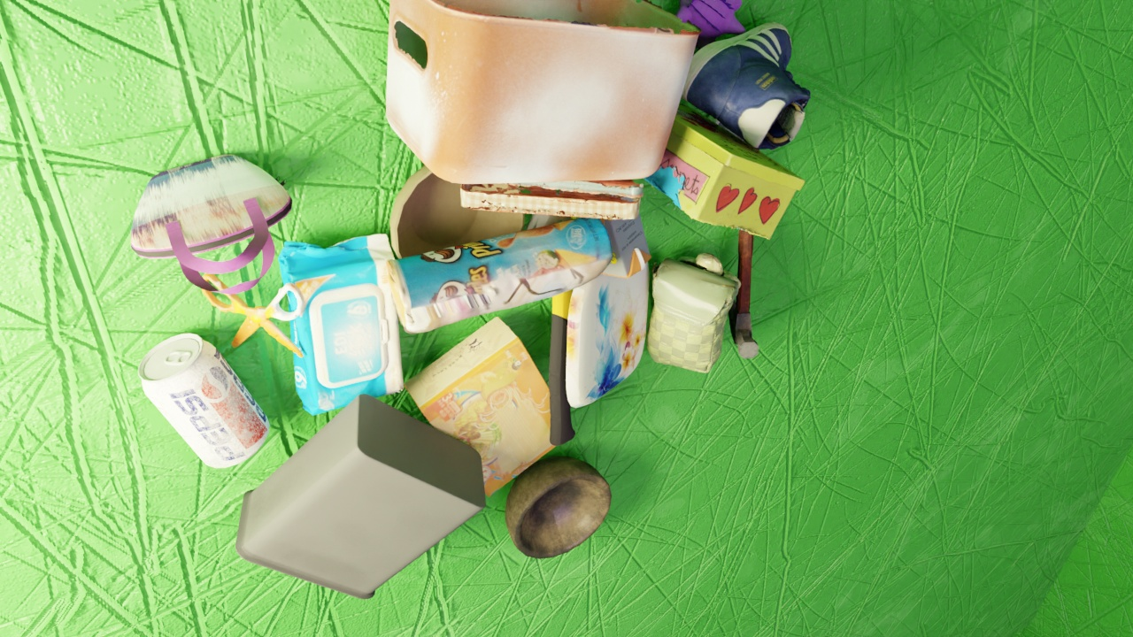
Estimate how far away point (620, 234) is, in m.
0.891
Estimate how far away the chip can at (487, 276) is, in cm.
84.9
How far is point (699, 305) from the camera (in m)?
1.056
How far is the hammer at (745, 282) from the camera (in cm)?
110.3
